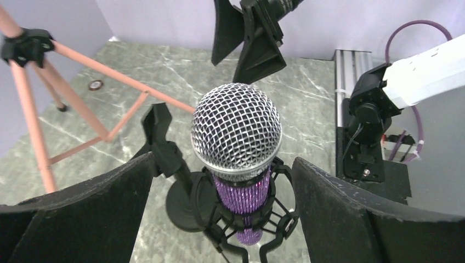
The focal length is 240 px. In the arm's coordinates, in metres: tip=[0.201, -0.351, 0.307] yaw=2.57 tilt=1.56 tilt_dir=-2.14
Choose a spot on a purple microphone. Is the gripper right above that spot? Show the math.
Purple microphone: at (236, 134)
Spot straight below the gripper: (222, 160)
Gap right in the image ≈ 0.012 m
Gap up in the image ≈ -0.005 m (measured in the arm's xy plane; from this camera angle, the point appears above the landing spot)
Image right, in the arm's axes = (cos(yaw), sin(yaw)) = (cos(2.57), sin(2.57)) = (-0.841, 0.541)
Image up, in the arm's axes = (-sin(yaw), cos(yaw)) = (-0.541, -0.841)
Move = gap right * image right + gap up * image up = 0.012 * (-0.841, 0.541) + (-0.005) * (-0.541, -0.841) = (-0.007, 0.011) m
New position = tip + move = (0.201, -0.351) + (-0.007, 0.011) = (0.194, -0.340) m
Length of the move = sqrt((-0.007)^2 + 0.011^2) = 0.013 m
Lined up (within 0.02 m)? 0.013 < 0.02, so yes
